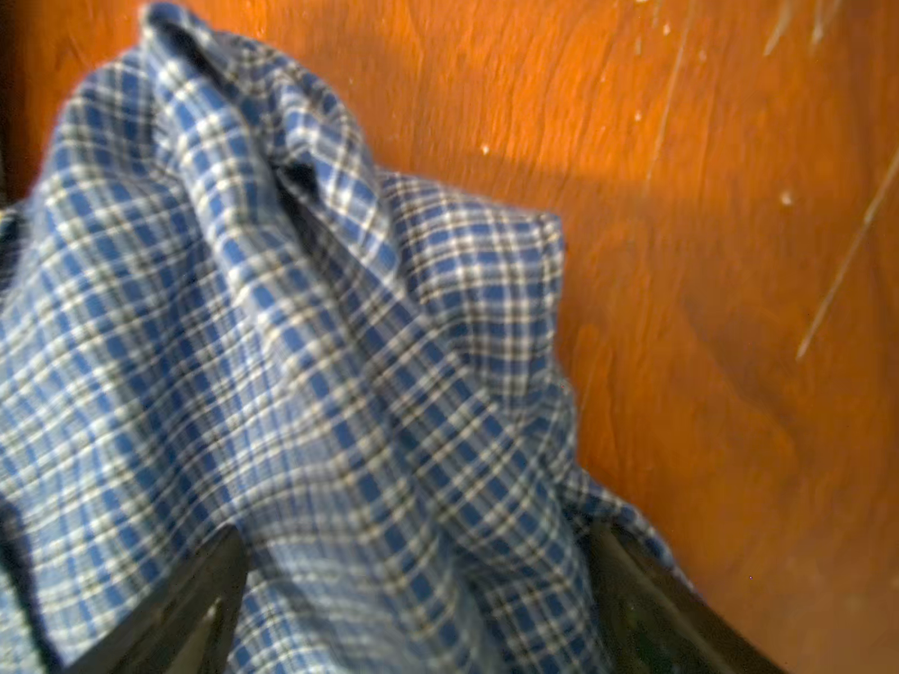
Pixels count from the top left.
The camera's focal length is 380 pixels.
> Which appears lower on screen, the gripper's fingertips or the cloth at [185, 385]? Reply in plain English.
The gripper's fingertips are lower in the photo.
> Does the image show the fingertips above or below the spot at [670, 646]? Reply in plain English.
The fingertips appear above the spot at [670, 646] in the image.
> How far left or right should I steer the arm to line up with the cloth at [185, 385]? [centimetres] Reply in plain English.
Centering the tool tip on the cloth at [185, 385] calls for a sideways translation of 5.3 centimetres to the left.
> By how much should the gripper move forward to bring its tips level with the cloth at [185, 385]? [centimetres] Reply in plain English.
The remaining forward travel before the fingers are even with the cloth at [185, 385] is 1.1 centimetres.
